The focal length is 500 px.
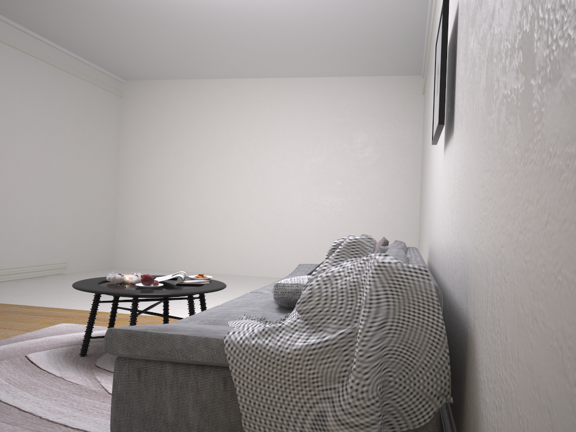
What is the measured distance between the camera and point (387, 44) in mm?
6363

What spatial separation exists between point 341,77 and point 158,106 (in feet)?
10.3

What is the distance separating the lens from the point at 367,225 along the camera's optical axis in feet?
25.3

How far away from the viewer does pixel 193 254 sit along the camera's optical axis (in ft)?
27.1

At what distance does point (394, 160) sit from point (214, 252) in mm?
3253

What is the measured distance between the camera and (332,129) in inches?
309

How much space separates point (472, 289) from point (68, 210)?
713cm

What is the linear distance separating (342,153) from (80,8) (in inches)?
159

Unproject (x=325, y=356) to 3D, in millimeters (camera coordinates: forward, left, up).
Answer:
(1480, -52, -415)

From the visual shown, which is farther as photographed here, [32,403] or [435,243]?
[435,243]

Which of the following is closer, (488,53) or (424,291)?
(488,53)

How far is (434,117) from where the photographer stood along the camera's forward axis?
2.70 meters

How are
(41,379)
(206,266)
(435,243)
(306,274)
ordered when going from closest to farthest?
(41,379) → (435,243) → (306,274) → (206,266)

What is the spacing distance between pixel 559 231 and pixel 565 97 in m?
0.17

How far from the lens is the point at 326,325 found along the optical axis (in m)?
1.57

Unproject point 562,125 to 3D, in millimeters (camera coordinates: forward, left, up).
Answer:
(651, -332, 119)

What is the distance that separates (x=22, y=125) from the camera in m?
6.40

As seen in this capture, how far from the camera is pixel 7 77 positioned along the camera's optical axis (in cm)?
612

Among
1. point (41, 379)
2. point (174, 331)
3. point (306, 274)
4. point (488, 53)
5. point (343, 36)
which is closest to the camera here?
point (488, 53)

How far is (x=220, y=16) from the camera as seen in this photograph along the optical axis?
18.7 feet

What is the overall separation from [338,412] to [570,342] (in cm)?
93

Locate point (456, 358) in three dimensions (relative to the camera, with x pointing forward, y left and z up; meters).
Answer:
(1.78, -0.53, -0.51)
